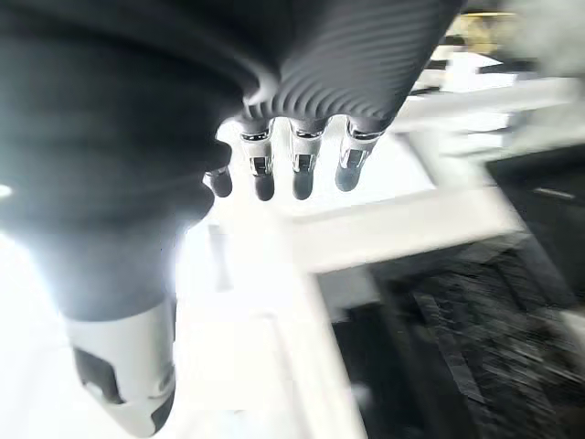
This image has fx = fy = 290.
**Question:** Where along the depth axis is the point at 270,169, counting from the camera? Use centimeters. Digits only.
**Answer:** 16.9

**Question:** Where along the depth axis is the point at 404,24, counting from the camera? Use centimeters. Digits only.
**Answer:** 6.5

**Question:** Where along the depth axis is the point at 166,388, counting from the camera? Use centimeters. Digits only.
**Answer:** 8.2

